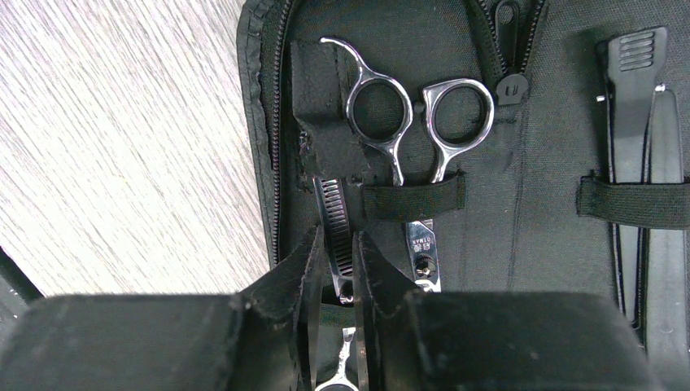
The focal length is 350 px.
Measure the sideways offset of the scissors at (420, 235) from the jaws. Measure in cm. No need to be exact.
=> Right by 3 centimetres.
